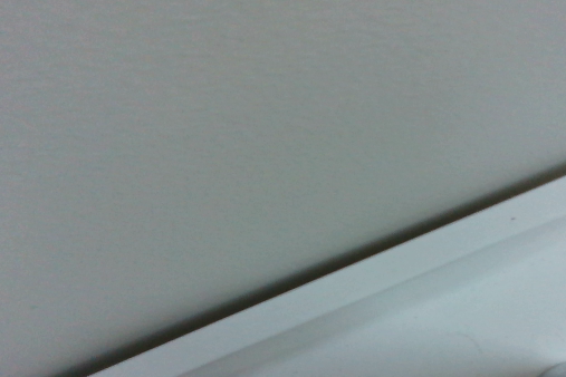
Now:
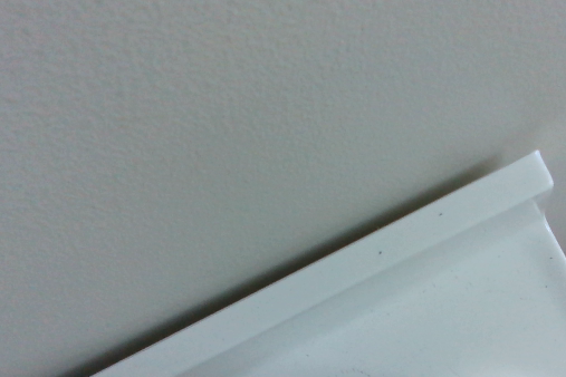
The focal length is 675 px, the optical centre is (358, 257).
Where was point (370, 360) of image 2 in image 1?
[475, 325]
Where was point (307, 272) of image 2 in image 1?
[435, 233]
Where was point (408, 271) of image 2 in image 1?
[522, 242]
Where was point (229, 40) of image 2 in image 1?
out of view
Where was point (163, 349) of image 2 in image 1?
[293, 295]
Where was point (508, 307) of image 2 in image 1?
out of view
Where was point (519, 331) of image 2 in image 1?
out of view
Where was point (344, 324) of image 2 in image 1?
[452, 289]
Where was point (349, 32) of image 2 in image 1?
out of view
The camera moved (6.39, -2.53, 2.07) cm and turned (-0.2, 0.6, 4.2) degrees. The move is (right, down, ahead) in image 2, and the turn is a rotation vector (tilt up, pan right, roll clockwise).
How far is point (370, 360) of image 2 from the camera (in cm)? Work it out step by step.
Same point in image 1: (475, 325)
Lens distortion: small
Corrected for the turn = (475, 325) rotated by (0.2, -0.6, -4.2) degrees = (472, 314)
Shift in x = 472 − 370 = 102 px
Pixels from centre = 472 − 358 = 114 px
Depth = (focal length × move right − pixels from centre × move ahead) ÷ shift = (675 × 6.39 − 114 × 2.07) ÷ 102 = (4313.25 − 235.98) ÷ 102 = 4077.27 ÷ 102 = 40.0 cm
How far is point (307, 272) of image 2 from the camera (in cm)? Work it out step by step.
Same point in image 1: (435, 233)
Lens distortion: small
Corrected for the turn = (435, 233) rotated by (0.2, -0.6, -4.2) degrees = (426, 225)
Shift in x = 426 − 307 = 119 px
Pixels from centre = 426 − 358 = 68 px
Depth = (focal length × move right − pixels from centre × move ahead) ÷ shift = (675 × 6.39 − 68 × 2.07) ÷ 119 = (4313.25 − 140.76) ÷ 119 = 4172.49 ÷ 119 = 35.1 cm
